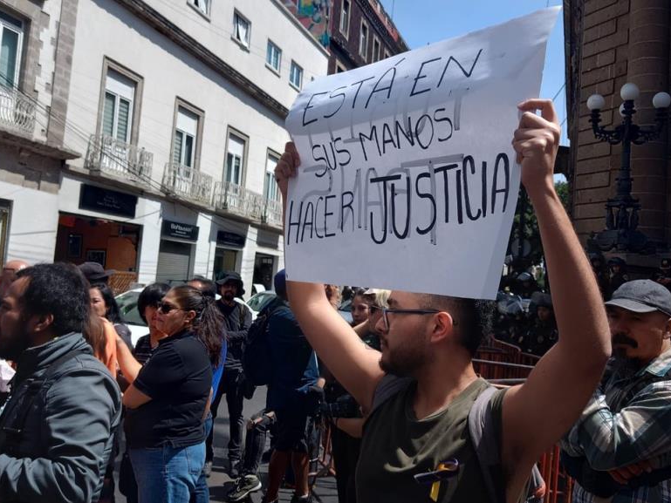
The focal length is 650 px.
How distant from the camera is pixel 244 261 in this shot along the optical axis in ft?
85.4

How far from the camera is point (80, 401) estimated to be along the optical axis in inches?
87.2

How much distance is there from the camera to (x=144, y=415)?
11.7 feet

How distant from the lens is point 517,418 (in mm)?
1618

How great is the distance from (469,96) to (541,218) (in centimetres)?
44

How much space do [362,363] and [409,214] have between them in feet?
1.90

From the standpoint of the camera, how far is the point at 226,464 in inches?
257

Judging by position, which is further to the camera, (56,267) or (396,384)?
(56,267)

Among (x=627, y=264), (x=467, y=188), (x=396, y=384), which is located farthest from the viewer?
(x=627, y=264)

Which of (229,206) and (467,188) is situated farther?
(229,206)

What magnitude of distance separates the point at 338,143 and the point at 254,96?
2418cm

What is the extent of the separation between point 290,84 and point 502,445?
28.4 m

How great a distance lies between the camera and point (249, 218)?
1010 inches

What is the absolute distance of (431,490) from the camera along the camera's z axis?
167 centimetres

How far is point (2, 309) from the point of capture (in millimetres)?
2453

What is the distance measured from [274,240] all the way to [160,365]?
25310 mm

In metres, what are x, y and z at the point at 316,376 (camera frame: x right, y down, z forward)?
(-0.16, 1.02, 5.36)

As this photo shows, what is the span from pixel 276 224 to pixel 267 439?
2082cm

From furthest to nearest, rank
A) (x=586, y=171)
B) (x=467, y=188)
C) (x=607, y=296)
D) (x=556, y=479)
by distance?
(x=586, y=171)
(x=607, y=296)
(x=556, y=479)
(x=467, y=188)

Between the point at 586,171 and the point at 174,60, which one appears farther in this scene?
the point at 174,60

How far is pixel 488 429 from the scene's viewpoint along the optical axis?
5.47 feet

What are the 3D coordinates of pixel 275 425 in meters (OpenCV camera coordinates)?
(-0.49, 1.42, 5.31)

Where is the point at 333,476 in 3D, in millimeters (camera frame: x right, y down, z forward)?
(-17, 2251, 6536)
